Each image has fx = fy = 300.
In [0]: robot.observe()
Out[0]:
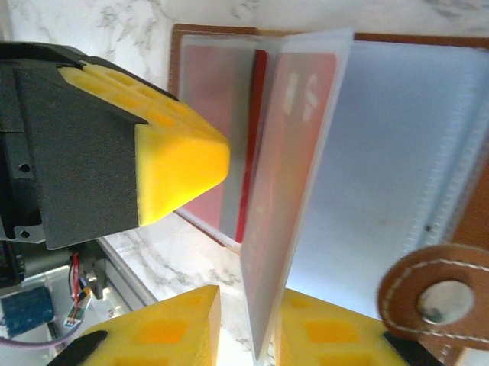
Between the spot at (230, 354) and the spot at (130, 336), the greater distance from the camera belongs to the spot at (230, 354).
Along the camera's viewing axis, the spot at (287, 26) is 113 mm out.
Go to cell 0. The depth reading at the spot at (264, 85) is 123 mm.
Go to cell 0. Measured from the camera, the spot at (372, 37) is 92 mm away.
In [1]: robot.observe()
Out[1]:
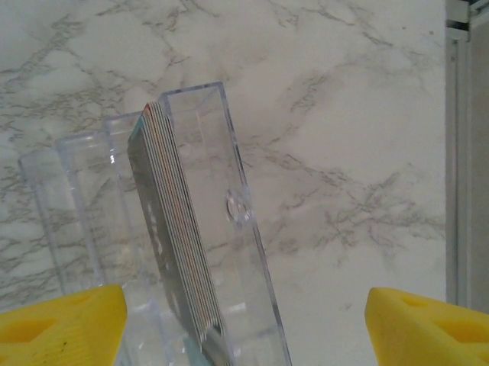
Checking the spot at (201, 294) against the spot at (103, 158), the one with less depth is the spot at (201, 294).
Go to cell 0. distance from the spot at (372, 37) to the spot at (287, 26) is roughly 35 mm
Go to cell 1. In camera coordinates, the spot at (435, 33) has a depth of 269 mm.
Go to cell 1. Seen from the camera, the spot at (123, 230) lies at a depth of 195 mm.
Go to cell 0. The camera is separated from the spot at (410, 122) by 89 mm.
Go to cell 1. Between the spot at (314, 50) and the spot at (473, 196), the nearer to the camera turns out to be the spot at (314, 50).
